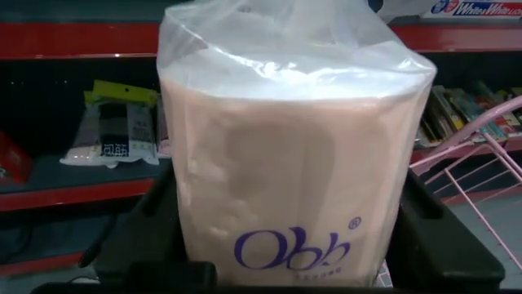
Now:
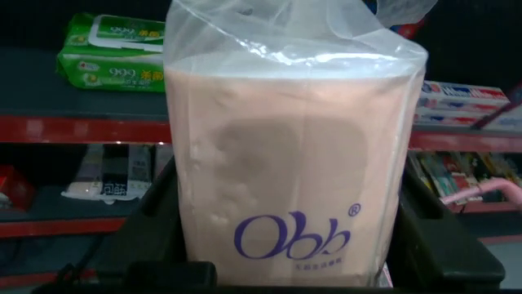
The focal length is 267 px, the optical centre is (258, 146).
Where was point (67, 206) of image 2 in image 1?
[67, 174]
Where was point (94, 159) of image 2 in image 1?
[91, 125]
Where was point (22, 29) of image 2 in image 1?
out of view
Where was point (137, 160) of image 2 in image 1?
[137, 120]
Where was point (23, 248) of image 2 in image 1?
[37, 234]
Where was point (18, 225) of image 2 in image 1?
[18, 198]
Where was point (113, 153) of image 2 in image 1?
[110, 113]
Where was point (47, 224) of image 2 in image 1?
[49, 195]
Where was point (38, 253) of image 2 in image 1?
[53, 238]
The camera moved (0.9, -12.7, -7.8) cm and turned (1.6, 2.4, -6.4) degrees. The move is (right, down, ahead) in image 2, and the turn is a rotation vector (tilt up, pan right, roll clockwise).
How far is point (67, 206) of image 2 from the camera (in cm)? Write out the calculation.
Match in image 1: (67, 174)
Lens distortion: small
With the camera's turn undone = (67, 174) rotated by (-1.6, -2.4, 6.4) degrees = (47, 160)
Parallax in y = 160 − 206 = -46 px
Pixels from centre = 160 − 146 = 14 px
Depth = (focal length × move down − pixels from centre × move ahead) ÷ parallax = (267 × (-12.7) − 14 × (-7.8)) ÷ (-46) = (-3390.9 − (-109.2)) ÷ (-46) = -3281.7 ÷ (-46) = 71.3 cm
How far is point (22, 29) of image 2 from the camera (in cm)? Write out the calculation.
Match in image 1: out of view, so can't triangulate
Estimated depth ≈ 42.3 cm
